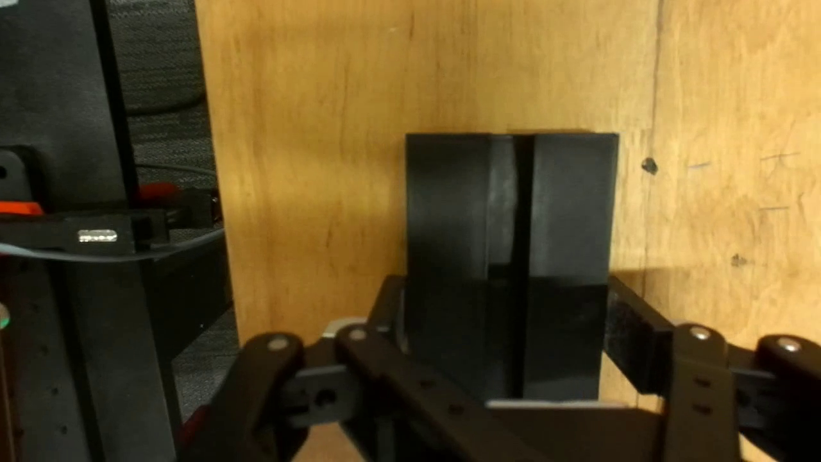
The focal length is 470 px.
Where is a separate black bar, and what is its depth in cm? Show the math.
Position in the image: (574, 158)
Edges: (529, 264), (608, 268)
Span in pixels = √((608 - 529)² + (268 - 264)²) = 79 px
True span ≈ 2.5 cm
Distance from the camera = focal length × true span / span in pixels = 470 × 2.5 / 79 = 14.9 cm
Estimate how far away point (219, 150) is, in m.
0.153
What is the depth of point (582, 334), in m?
0.149
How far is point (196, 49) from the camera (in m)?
1.023
